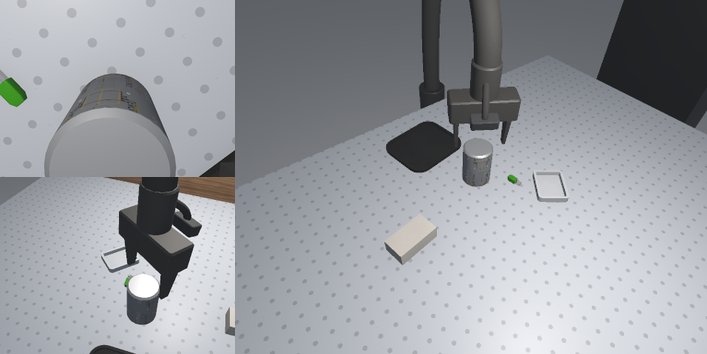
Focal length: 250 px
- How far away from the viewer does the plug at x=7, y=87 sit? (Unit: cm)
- about 22.6 cm
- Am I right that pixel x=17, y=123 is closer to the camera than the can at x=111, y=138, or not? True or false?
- false
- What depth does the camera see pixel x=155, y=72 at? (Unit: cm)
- about 23.6 cm
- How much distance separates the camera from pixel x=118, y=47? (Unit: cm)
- about 23.1 cm
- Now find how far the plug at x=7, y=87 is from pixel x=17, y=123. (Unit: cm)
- about 4.3 cm
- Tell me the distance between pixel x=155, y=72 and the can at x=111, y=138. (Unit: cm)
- about 11.7 cm
